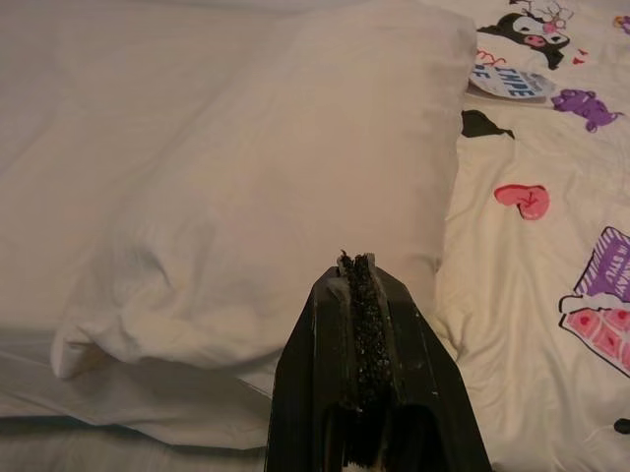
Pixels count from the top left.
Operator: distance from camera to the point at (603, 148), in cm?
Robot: Approximately 59.0 cm.
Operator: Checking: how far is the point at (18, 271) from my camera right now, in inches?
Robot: It's 18.1 in away.
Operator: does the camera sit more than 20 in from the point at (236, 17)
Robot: yes
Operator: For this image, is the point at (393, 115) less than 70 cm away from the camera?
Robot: yes
